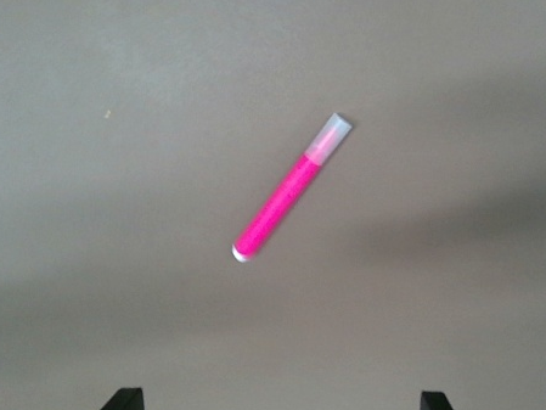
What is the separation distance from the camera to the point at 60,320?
43.7 cm

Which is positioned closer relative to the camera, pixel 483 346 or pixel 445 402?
pixel 445 402

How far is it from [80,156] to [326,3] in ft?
0.725

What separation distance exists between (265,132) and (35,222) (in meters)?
0.213

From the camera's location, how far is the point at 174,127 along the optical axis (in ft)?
1.196

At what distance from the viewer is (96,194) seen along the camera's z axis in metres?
0.393

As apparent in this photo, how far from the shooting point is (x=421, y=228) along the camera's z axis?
34.7cm

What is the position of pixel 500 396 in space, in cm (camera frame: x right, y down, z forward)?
(19.1, 16.0, 37.0)

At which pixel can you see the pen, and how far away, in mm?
(291, 189), 352 mm

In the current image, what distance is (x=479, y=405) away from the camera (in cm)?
37.6

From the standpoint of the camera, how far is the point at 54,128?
385 mm

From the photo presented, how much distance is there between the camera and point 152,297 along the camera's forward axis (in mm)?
410

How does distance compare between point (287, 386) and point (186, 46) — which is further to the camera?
point (287, 386)

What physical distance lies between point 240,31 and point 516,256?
0.851ft

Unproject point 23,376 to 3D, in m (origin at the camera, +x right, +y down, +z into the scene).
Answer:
(-0.238, 0.165, 0.464)

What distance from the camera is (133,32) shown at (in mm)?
352

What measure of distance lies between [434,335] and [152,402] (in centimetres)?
26.7

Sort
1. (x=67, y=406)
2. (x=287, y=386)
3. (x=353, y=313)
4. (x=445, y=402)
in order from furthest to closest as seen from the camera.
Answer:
(x=67, y=406)
(x=287, y=386)
(x=353, y=313)
(x=445, y=402)
